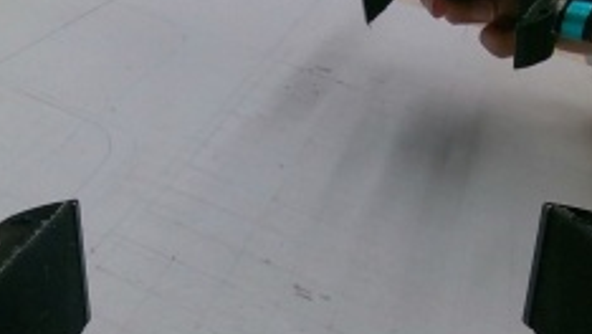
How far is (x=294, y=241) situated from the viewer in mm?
251

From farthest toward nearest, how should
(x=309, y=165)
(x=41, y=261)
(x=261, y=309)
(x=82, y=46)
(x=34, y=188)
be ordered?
1. (x=82, y=46)
2. (x=309, y=165)
3. (x=34, y=188)
4. (x=261, y=309)
5. (x=41, y=261)

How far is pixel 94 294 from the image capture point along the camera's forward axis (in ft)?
0.666

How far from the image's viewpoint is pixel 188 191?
0.857 feet

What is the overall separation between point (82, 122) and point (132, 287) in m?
0.112

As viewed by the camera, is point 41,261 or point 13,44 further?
point 13,44

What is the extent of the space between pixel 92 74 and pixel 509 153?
10.26 inches

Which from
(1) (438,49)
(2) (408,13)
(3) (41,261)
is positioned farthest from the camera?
(2) (408,13)

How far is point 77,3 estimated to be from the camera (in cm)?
38.5

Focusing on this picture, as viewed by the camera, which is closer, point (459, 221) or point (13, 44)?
point (459, 221)

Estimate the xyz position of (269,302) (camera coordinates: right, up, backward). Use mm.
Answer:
(-11, -55, -221)

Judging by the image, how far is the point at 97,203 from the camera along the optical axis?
0.240m

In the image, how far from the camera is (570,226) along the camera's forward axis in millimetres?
93

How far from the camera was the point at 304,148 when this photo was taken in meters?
0.311

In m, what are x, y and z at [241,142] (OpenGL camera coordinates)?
(-0.030, 0.013, -0.300)

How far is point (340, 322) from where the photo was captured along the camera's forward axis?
0.221m

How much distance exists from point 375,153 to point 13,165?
0.192 metres

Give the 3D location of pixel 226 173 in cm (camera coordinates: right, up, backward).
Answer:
(-3.6, -0.4, -27.8)

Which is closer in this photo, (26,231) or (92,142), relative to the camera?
(26,231)

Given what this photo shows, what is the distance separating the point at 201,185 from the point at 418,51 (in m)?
0.252

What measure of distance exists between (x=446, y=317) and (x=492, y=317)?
0.022 m

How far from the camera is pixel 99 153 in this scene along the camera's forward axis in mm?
267

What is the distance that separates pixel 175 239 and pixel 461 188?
166 mm
